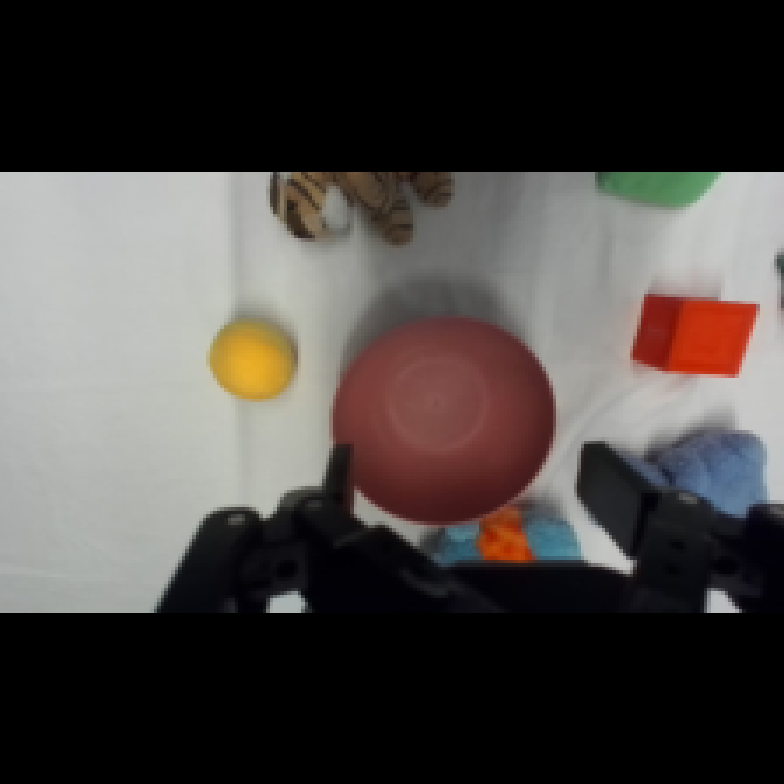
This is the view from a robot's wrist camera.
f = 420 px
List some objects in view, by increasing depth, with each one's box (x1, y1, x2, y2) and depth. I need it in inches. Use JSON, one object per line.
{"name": "tiger plush toy", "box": [270, 172, 455, 245], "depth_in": 11.7}
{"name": "red block", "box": [634, 298, 760, 378], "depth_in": 12.6}
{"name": "yellow ball", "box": [210, 322, 298, 402], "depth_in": 12.7}
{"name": "blue plush toy", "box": [434, 434, 766, 567], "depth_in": 13.6}
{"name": "blue and orange toy", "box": [430, 508, 581, 567], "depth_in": 14.4}
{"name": "red bowl", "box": [332, 318, 556, 525], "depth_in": 15.2}

